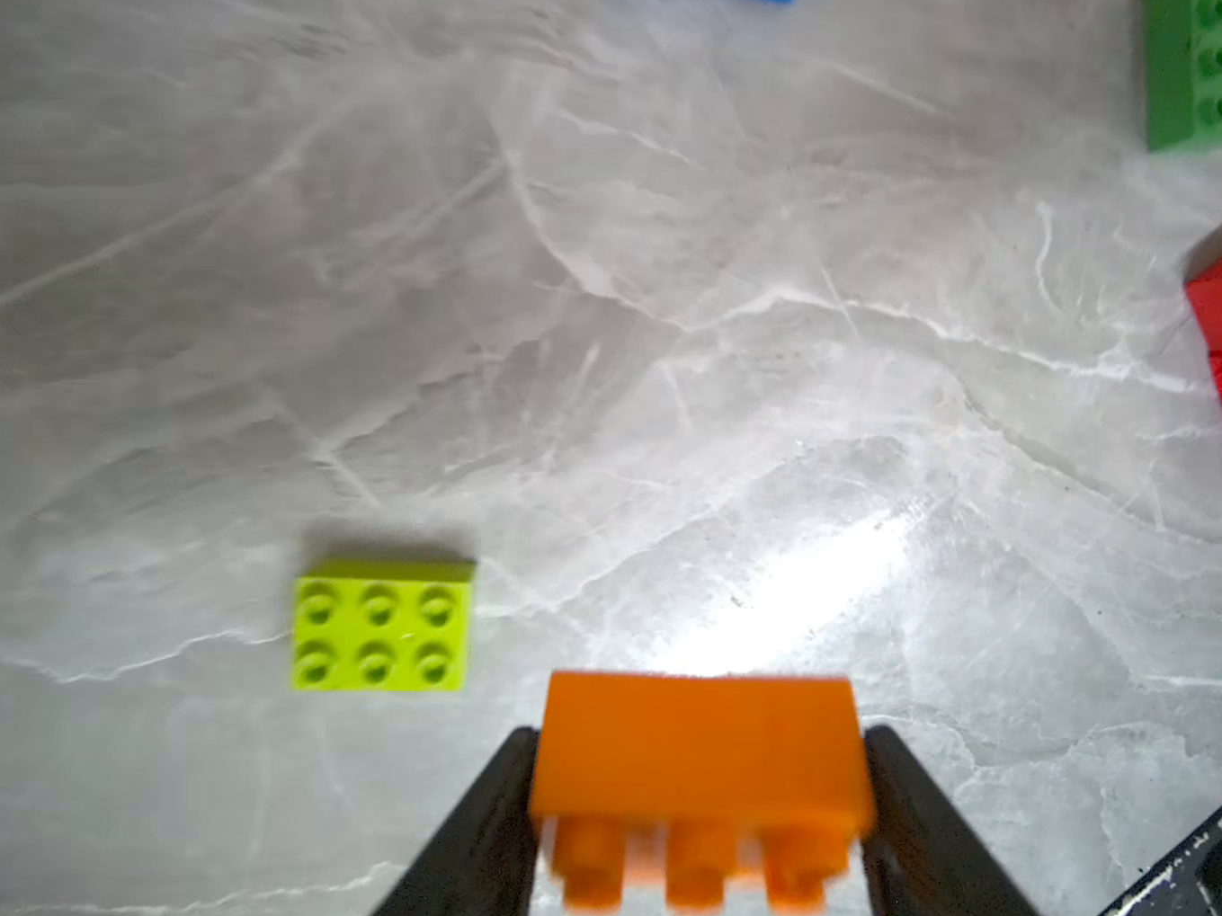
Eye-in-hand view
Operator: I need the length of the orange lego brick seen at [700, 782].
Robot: 4.5 centimeters
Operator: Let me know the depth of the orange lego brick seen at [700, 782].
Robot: 8.1 centimeters
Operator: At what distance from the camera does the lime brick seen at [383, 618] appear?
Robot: 18.0 centimeters
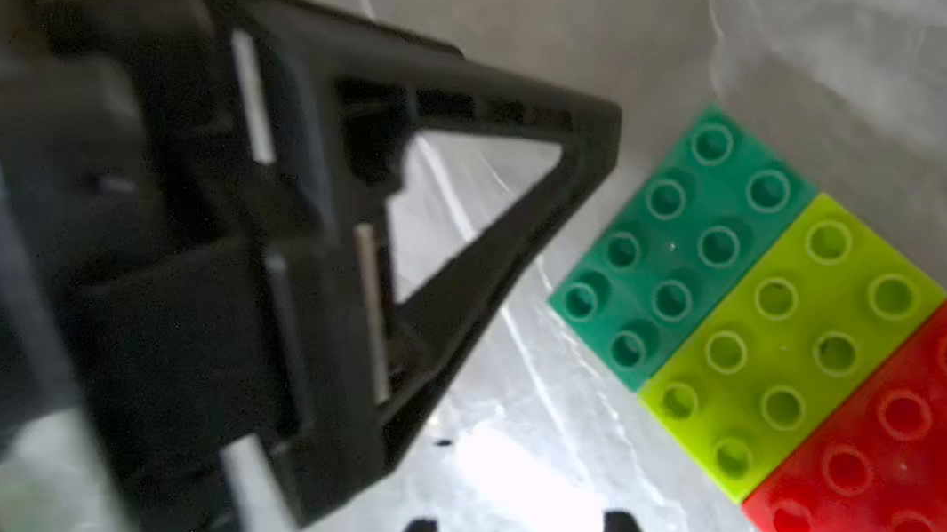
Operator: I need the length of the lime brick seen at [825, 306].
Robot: 6.2 centimeters
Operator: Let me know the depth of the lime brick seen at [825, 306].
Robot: 13.3 centimeters
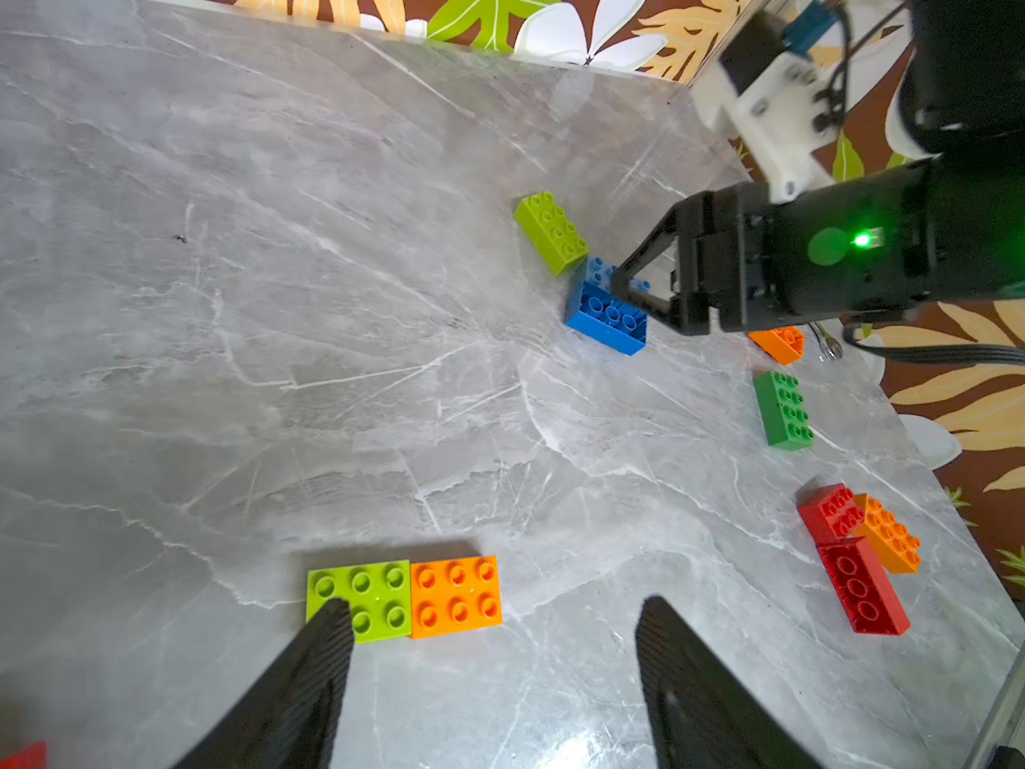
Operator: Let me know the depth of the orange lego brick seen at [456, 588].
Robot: 22.3 centimeters
